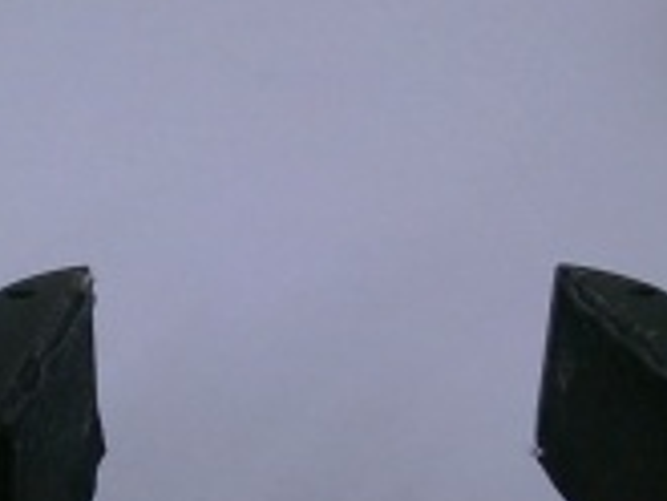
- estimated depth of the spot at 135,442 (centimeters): 18.8
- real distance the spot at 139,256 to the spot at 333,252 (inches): 2.0
